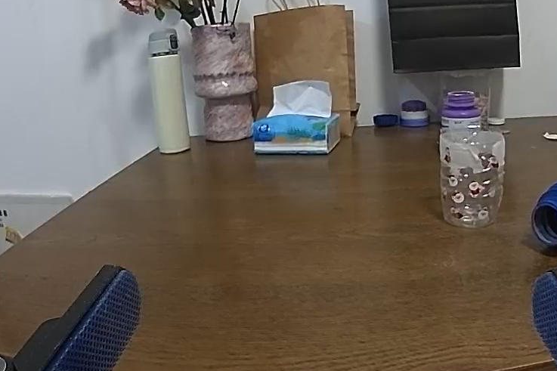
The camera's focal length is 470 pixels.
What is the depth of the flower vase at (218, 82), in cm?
97.9
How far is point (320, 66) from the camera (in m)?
0.940
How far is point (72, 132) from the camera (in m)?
1.071
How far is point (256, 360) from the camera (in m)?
0.278
